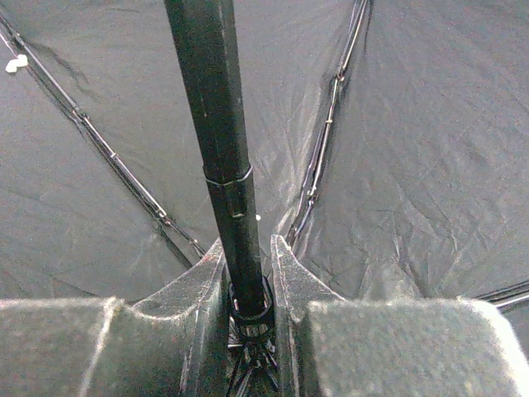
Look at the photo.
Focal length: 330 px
(1) What lateral offset separates the thin black shaft @ x=202, y=24 from the gripper's fingertips?
Solution: Left 0.2in.
